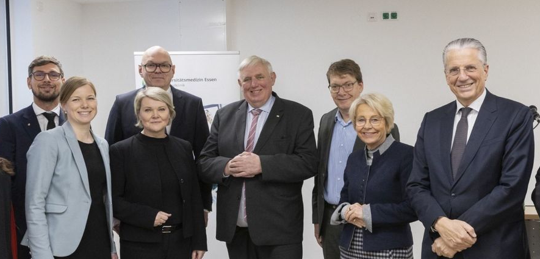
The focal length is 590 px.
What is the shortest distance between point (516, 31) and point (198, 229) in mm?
3793

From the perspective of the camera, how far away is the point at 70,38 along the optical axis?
20.4ft

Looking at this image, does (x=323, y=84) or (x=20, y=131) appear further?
(x=323, y=84)

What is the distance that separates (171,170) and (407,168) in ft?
4.02

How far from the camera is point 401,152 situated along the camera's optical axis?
2.83m

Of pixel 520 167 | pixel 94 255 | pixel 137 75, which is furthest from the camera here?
pixel 137 75

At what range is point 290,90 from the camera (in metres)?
5.99

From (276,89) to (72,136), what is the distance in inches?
133

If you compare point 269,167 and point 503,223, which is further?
point 269,167

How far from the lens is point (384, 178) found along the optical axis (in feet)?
9.19

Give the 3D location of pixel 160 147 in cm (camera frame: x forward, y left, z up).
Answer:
(314, 58, -10)

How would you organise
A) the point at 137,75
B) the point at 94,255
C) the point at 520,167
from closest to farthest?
the point at 520,167 < the point at 94,255 < the point at 137,75

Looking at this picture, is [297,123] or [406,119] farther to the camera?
[406,119]

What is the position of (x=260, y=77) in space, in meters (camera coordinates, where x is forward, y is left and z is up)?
(3.33, 0.05, 0.29)

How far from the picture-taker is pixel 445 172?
2526 millimetres

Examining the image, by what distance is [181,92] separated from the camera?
3872 mm

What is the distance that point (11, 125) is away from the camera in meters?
3.30

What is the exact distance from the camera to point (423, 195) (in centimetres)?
256

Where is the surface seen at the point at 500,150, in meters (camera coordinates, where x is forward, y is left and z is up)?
(2.44, -0.97, -0.09)

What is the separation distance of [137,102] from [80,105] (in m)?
0.33

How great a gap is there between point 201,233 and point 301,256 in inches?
23.2

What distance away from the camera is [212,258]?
5230 millimetres

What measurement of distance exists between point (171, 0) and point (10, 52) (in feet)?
5.33
